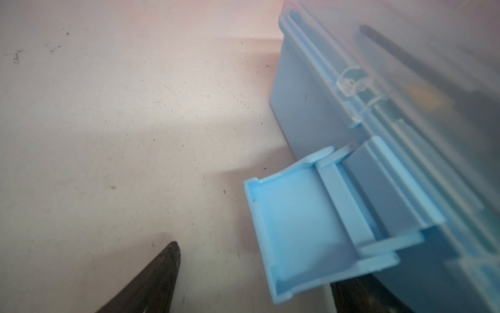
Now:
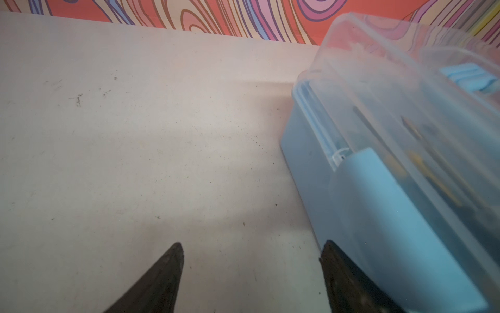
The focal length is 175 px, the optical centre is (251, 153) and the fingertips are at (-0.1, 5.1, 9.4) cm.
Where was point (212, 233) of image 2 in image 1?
[184, 203]
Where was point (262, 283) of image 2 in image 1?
[246, 260]
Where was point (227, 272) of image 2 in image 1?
[202, 248]
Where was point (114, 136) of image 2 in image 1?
[61, 95]
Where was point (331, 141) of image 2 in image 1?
[332, 67]
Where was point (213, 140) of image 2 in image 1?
[188, 99]
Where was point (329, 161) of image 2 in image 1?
[333, 91]
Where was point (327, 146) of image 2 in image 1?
[328, 74]
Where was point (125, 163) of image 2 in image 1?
[73, 126]
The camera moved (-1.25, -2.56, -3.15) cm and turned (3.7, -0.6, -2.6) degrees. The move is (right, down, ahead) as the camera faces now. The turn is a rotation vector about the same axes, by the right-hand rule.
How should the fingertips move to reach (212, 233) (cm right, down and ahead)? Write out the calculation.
Same point in image 1: (184, 203)
Lens distortion: small
Corrected for the turn = (184, 203) rotated by (-3.7, 0.6, 2.6) degrees = (182, 212)
Shift in x = 182 - 212 = -30 px
Pixels from centre = 182 - 251 = -69 px
Depth = (focal length * move right - pixels from centre * move ahead) / shift = (175 * (-1.25) - (-69) * (-3.15)) / (-30) = (-218.75 - 217.35) / (-30) = -436.1 / (-30) = 14.5 cm
Right of the camera ≈ -3.2 cm
Down from the camera ≈ 6.2 cm
Offset = (right, down, depth) - fingertips = (-3.2, 6.2, 14.5) - (-0.1, 5.1, 9.4) = (-3.1, 1.1, 5.1) cm
Would the fingertips close on that exact spot? no
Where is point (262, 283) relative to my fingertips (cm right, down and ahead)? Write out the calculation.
Same point in image 1: (246, 260)
Lens distortion: small
Corrected for the turn = (246, 260) rotated by (-3.7, 0.6, 2.6) degrees = (242, 276)
Shift in x = 242 - 262 = -20 px
Pixels from centre = 242 - 251 = -9 px
Depth = (focal length * move right - pixels from centre * move ahead) / shift = (175 * (-1.25) - (-9) * (-3.15)) / (-20) = (-218.75 - 28.35) / (-20) = -247.1 / (-20) = 12.4 cm
Right of the camera ≈ 0.8 cm
Down from the camera ≈ 8.7 cm
Offset = (right, down, depth) - fingertips = (0.8, 8.7, 12.4) - (-0.1, 5.1, 9.4) = (0.9, 3.6, 3.0) cm
Would the fingertips close on that exact spot? no
